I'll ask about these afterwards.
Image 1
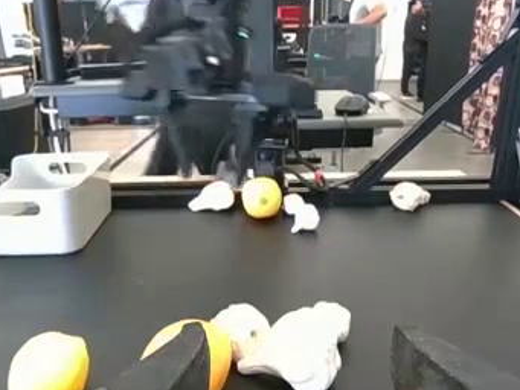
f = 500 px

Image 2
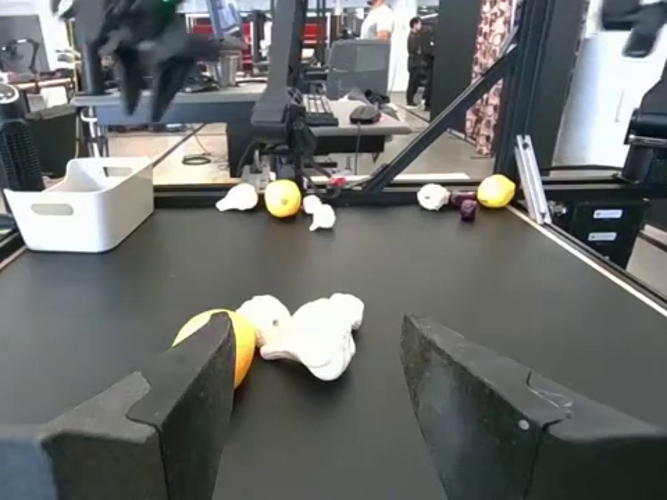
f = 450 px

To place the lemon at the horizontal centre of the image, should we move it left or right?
left
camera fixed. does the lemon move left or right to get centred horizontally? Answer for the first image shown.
right
